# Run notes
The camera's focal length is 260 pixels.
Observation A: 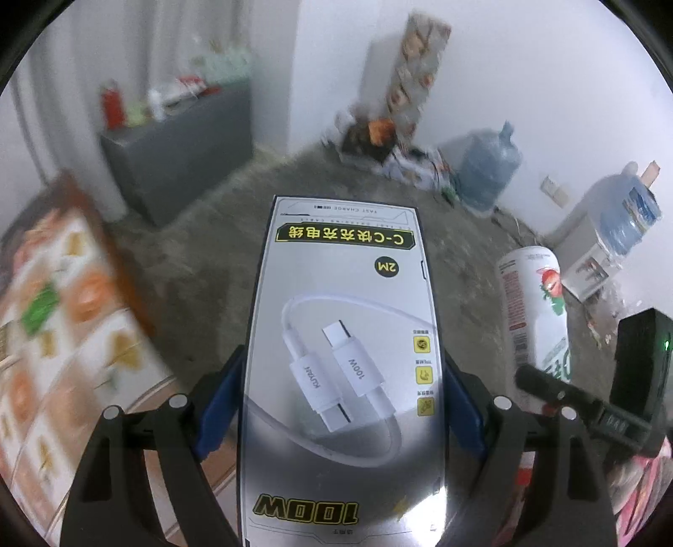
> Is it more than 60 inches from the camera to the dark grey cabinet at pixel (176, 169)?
No
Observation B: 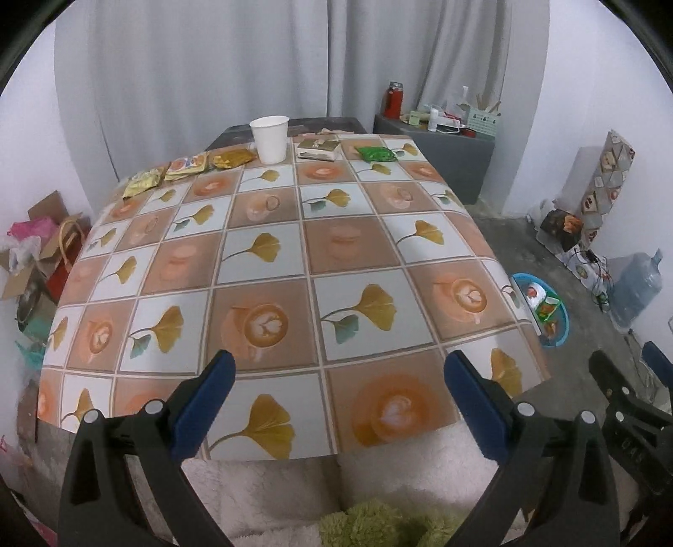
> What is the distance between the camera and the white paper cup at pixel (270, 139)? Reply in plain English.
The distance between the lens and the white paper cup at pixel (270, 139) is 15.9 inches.
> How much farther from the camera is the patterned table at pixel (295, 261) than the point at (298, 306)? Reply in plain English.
The depth gap between the point at (298, 306) and the farther patterned table at pixel (295, 261) is 1.5 inches.
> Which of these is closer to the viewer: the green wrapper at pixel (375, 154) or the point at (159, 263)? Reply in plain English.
For the green wrapper at pixel (375, 154) versus the point at (159, 263), closer to the camera is the point at (159, 263).
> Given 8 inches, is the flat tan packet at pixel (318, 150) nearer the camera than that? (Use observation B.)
No
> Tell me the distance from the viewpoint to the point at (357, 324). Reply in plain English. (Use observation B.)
The photo places the point at (357, 324) at a depth of 8.7 inches.
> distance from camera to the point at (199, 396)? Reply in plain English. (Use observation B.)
The photo places the point at (199, 396) at a depth of 2.9 inches.
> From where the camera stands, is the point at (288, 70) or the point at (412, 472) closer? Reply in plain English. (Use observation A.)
Between the point at (288, 70) and the point at (412, 472), the lens is nearest to the point at (412, 472).
